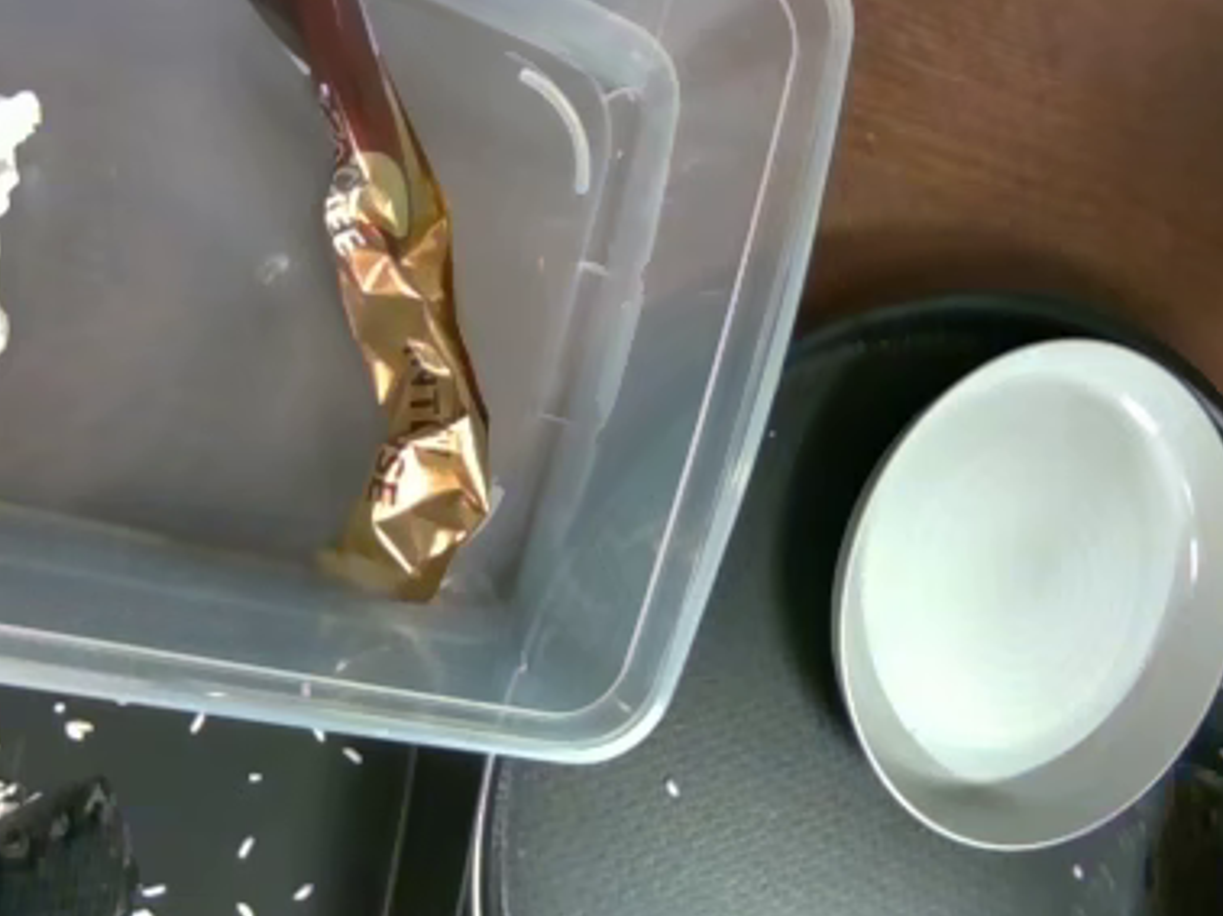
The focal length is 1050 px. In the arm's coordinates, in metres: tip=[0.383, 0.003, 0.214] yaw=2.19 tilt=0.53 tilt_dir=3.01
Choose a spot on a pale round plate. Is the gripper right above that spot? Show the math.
Pale round plate: pixel (1040, 587)
Going straight down, the gripper lands at: (369, 529)
Offset right in the image ≈ 0.251 m
Offset up in the image ≈ -0.038 m
Image right, in the arm's axes = (cos(yaw), sin(yaw)) = (cos(2.19), sin(2.19)) = (-0.580, 0.814)
Image up, in the arm's axes = (-sin(yaw), cos(yaw)) = (-0.814, -0.580)
Move = offset right × image right + offset up × image up = 0.251 × (-0.580, 0.814) + (-0.038) × (-0.814, -0.580) = (-0.115, 0.226) m
Target = tip + move = (0.383, 0.003) + (-0.115, 0.226) = (0.268, 0.229) m
Length of the move = √((-0.115)² + 0.226²) = 0.254 m
Lined up (within 0.02 m)? 0.254 ≥ 0.02, so no
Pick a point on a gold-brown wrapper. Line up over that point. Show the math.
Gold-brown wrapper: pixel (422, 509)
Going straight down, the gripper lands at: (369, 529)
Offset right in the image ≈ 0.013 m
Offset up in the image ≈ 0.006 m
Image right, in the arm's axes = (cos(yaw), sin(yaw)) = (cos(2.19), sin(2.19)) = (-0.580, 0.814)
Image up, in the arm's axes = (-sin(yaw), cos(yaw)) = (-0.814, -0.580)
Move = offset right × image right + offset up × image up = 0.013 × (-0.580, 0.814) + 0.006 × (-0.814, -0.580) = (-0.012, 0.007) m
Target = tip + move = (0.383, 0.003) + (-0.012, 0.007) = (0.371, 0.010) m
Length of the move = √((-0.012)² + 0.007²) = 0.014 m
Lined up before the move (within 0.02 m)? 0.014 < 0.02, so yes
